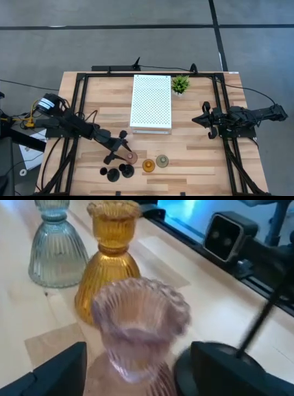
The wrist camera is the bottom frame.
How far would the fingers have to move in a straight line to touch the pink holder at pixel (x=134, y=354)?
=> My estimate: 1.9 cm.
